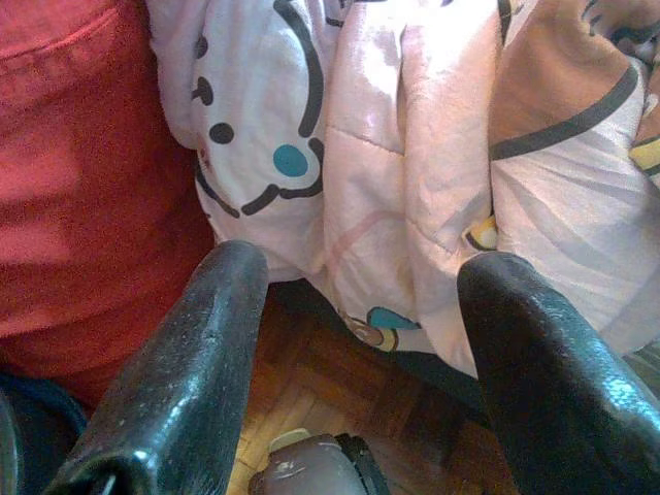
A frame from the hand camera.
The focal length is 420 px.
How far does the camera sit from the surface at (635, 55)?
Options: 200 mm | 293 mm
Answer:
200 mm
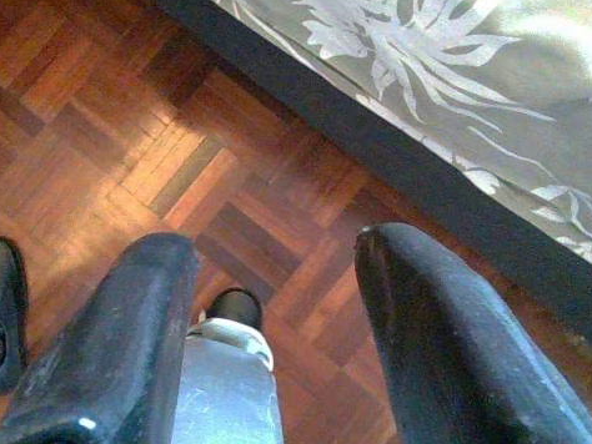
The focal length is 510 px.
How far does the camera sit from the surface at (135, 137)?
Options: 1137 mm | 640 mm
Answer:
640 mm
